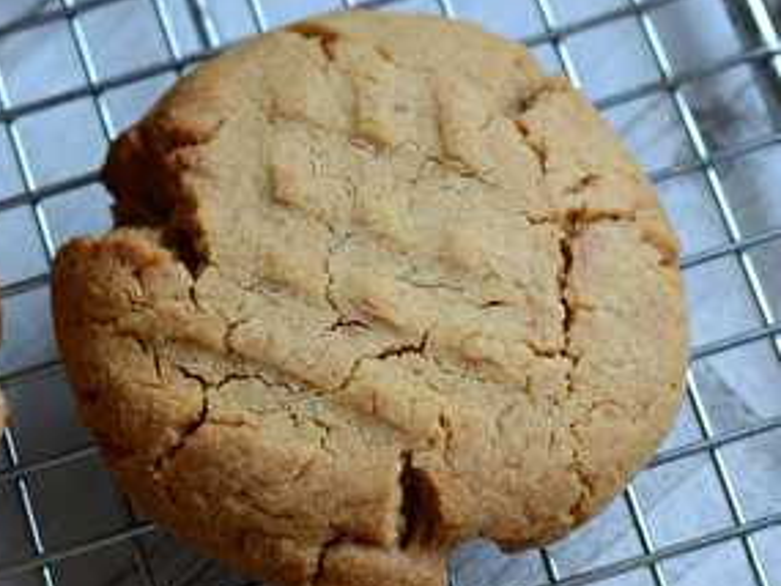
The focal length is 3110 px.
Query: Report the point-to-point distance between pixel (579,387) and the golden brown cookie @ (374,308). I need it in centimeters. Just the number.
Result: 2.6
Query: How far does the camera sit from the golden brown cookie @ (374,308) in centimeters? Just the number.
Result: 36.5
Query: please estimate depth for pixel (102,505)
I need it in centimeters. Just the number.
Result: 38.8
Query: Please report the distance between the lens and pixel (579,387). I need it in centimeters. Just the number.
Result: 36.5
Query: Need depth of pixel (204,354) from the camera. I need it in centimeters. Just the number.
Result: 36.4
